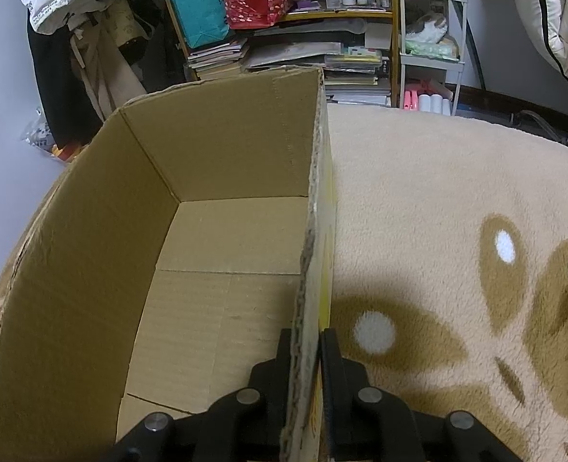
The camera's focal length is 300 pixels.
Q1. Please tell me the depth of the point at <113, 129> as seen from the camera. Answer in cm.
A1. That's 17.6 centimetres.

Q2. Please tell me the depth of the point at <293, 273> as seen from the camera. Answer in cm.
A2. That's 19.8 centimetres.

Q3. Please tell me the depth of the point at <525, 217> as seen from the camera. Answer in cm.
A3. That's 19.4 centimetres.

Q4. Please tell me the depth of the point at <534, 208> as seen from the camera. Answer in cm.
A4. That's 19.7 centimetres.

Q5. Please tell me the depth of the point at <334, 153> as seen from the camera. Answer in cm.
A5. That's 27.8 centimetres.

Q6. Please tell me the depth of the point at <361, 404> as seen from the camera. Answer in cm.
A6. That's 6.7 centimetres.

